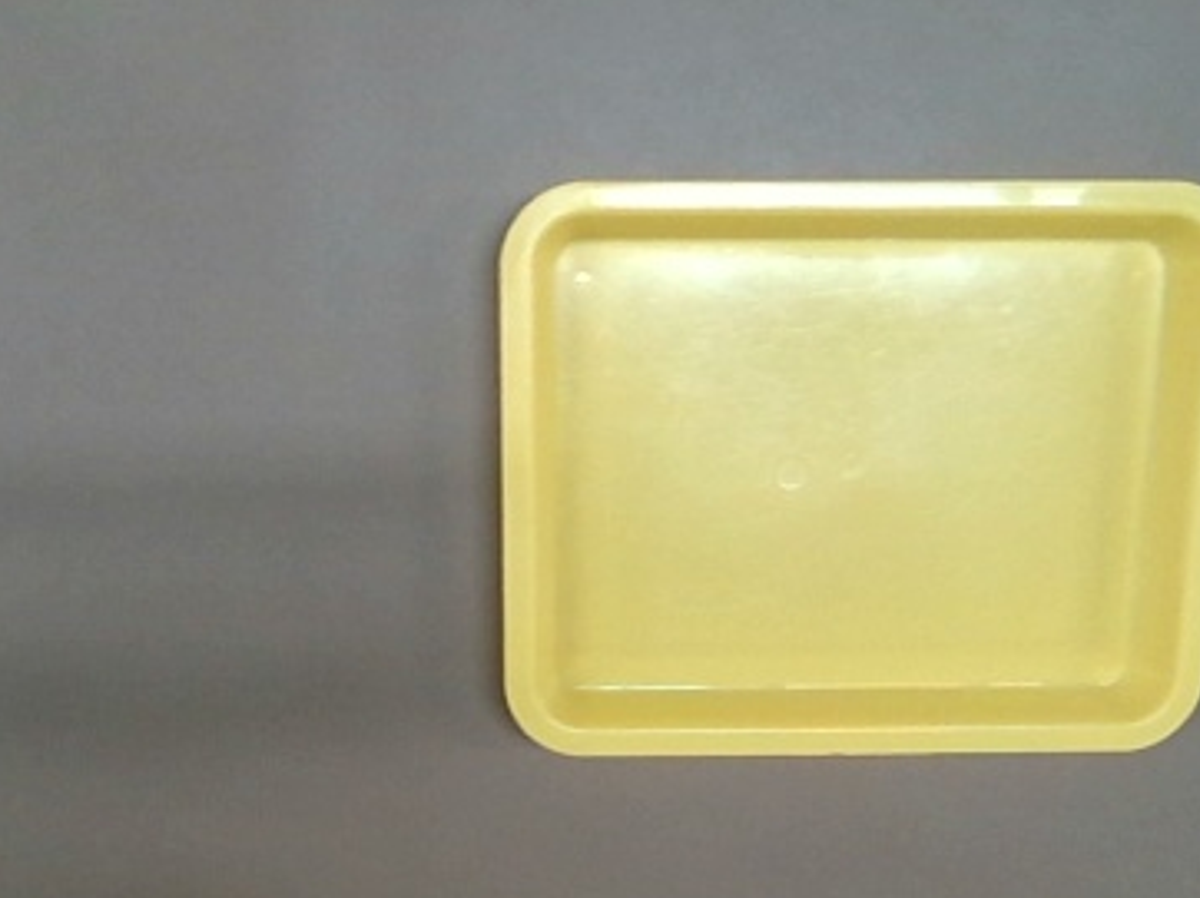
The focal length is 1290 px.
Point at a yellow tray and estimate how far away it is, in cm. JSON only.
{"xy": [870, 449], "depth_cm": 60.9}
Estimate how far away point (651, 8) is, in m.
0.567
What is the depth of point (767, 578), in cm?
62.2
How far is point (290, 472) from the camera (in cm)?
61.1
